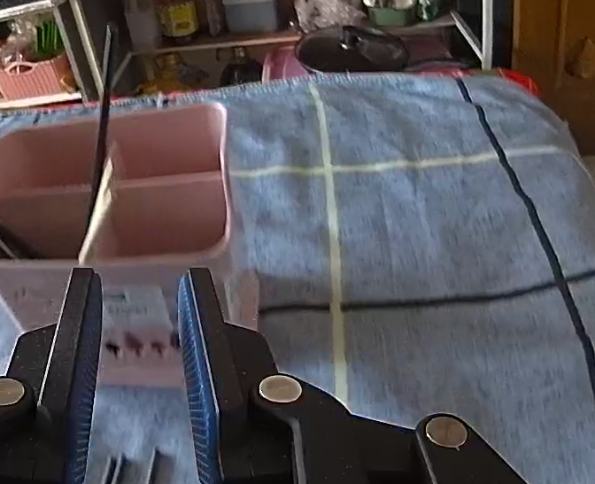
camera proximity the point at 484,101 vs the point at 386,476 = The point at 386,476.
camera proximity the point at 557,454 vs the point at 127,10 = The point at 557,454.
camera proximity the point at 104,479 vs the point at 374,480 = The point at 374,480.
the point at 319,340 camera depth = 35.0 cm.
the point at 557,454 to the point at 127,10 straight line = 154.5 cm.
